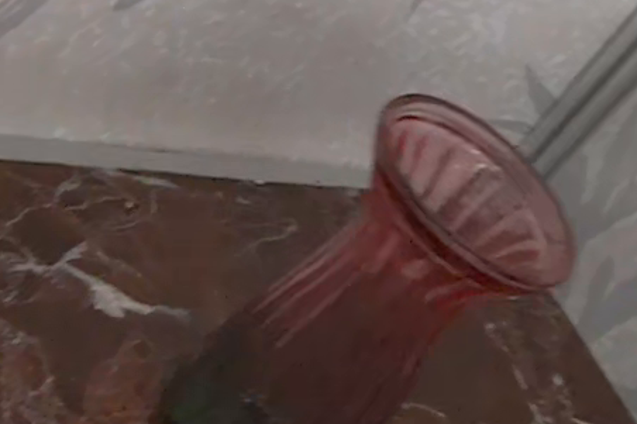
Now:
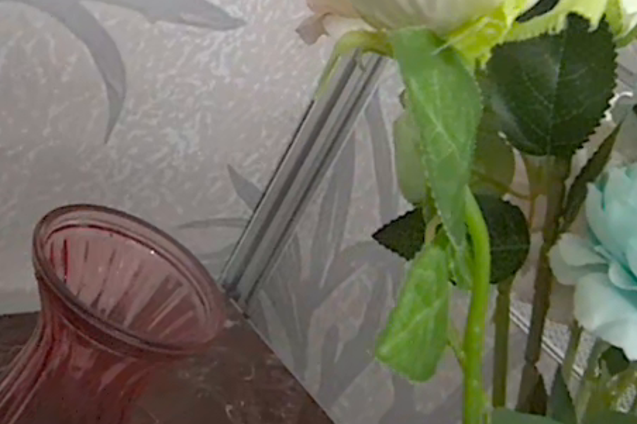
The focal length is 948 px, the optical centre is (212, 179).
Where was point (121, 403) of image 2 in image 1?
[438, 322]
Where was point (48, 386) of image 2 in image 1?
[362, 286]
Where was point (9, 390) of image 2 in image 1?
[314, 278]
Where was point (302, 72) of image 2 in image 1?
out of view
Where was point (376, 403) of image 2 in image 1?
out of view
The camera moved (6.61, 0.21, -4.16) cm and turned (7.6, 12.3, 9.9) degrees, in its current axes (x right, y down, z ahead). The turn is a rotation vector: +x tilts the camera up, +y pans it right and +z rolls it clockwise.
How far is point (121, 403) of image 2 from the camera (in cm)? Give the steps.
In image 1: (438, 322)
Lens distortion: small, but non-square pixels can throw off triangulation
Estimated depth ≈ 45.0 cm
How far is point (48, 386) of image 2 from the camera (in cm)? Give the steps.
In image 1: (362, 286)
Lens distortion: small, but non-square pixels can throw off triangulation
Estimated depth ≈ 44.5 cm
